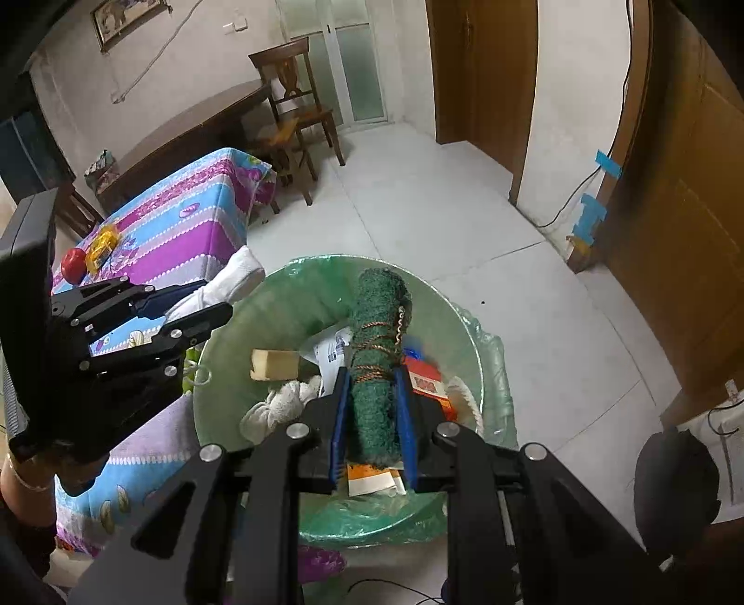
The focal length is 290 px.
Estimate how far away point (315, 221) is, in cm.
142.5
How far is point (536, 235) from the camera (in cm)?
116.6
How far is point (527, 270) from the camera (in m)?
1.07
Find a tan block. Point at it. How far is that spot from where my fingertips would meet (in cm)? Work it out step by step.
Where the fingertips would meet: pixel (376, 387), depth ≈ 12.9 cm
Tan block: pixel (275, 364), depth ≈ 28.1 cm
Forward = object depth - fingertip depth = 28.1 - 12.9 = 15.2 cm
Right of the fingertips ≈ -10.4 cm
Down from the fingertips ≈ 2.2 cm
Straight-line distance = √(forward² + right² + down²) = √(15.2² + (-10.4)² + 2.2²) = 18.5 cm
